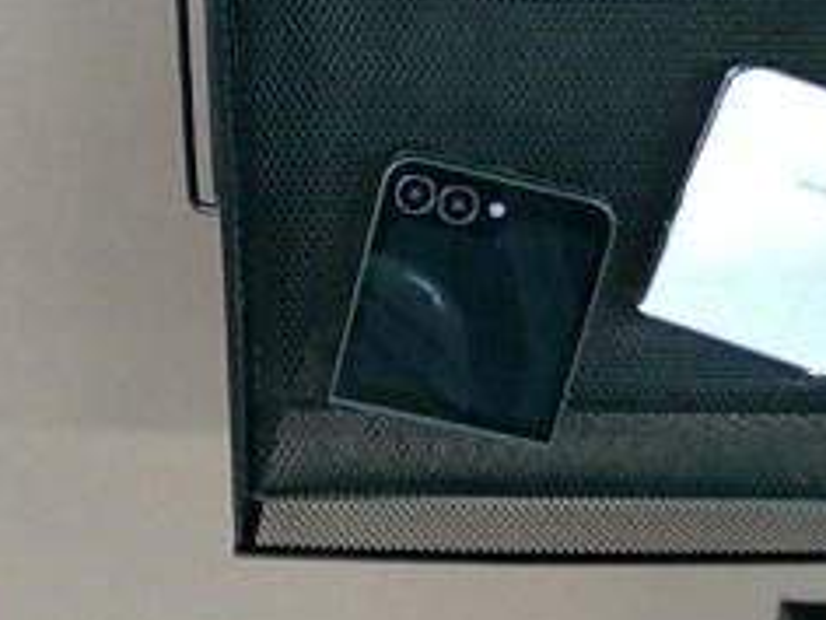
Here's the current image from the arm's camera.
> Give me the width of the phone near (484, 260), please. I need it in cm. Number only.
7.1
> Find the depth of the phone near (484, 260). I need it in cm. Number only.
40.7
